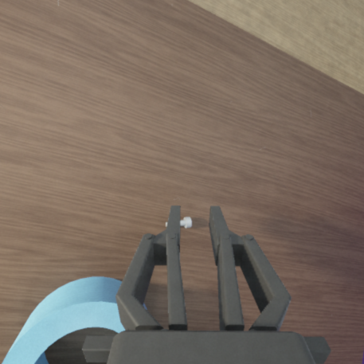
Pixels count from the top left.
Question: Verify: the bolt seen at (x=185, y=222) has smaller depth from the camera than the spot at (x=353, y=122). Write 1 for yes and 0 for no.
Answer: 1

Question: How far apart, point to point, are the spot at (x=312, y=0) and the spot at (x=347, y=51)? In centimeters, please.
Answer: Around 38.8 cm, point to point.

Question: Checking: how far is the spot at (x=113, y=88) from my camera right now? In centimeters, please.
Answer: I'd estimate 21.9 cm.

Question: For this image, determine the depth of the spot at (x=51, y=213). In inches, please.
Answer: Close to 7.9 in.

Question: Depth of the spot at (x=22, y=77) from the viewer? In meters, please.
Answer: That's 0.195 m.

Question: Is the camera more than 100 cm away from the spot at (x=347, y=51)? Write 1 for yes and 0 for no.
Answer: 1

